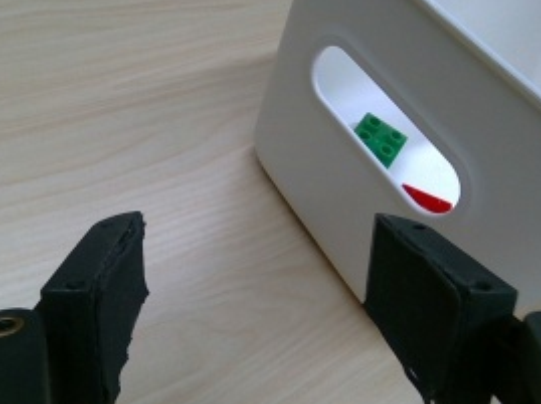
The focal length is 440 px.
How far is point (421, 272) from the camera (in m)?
0.080
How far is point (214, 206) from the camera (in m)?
0.261
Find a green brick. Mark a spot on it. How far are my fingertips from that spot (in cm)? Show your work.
Where the fingertips would meet: pixel (258, 254), depth ≈ 11.4 cm
Green brick: pixel (383, 139), depth ≈ 28.6 cm
Ahead = object depth - fingertip depth = 28.6 - 11.4 = 17.2 cm
Right of the fingertips ≈ 9.7 cm
Down from the fingertips ≈ -6.4 cm
Straight-line distance = sqrt(ahead^2 + right^2 + down^2) = sqrt(17.2^2 + 9.7^2 + (-6.4)^2) = 20.8 cm
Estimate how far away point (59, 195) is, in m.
0.246
